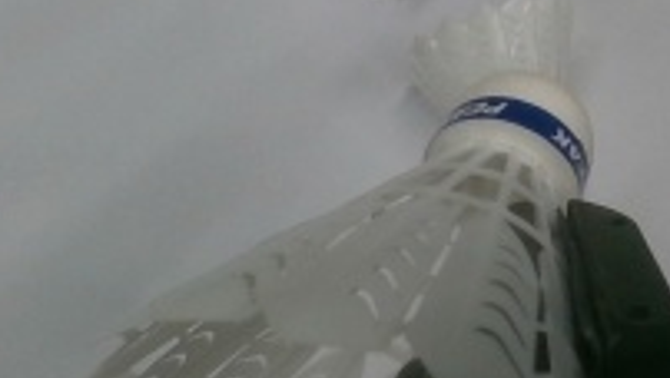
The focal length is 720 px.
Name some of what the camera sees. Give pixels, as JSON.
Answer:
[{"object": "held shuttlecock", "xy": [442, 270]}]

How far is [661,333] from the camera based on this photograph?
2.81 inches

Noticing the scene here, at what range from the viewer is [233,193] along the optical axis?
262 mm

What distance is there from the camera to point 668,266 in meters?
0.249

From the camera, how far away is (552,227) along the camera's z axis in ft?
0.327

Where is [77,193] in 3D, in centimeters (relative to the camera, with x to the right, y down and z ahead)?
(-8.4, 0.2, 26.3)

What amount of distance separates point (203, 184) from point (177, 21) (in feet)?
0.223

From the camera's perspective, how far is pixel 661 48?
286mm

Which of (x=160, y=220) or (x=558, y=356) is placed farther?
(x=160, y=220)

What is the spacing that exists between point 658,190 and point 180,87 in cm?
18.3

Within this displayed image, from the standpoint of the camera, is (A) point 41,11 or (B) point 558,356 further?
(A) point 41,11

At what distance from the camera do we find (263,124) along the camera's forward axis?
0.273m

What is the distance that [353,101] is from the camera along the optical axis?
0.907ft

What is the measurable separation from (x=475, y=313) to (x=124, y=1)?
245 mm

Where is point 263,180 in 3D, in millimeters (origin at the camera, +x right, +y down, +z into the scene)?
(-24, -3, 264)

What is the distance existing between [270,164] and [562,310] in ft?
0.619

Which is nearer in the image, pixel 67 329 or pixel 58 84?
pixel 67 329

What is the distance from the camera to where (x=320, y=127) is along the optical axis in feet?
0.894
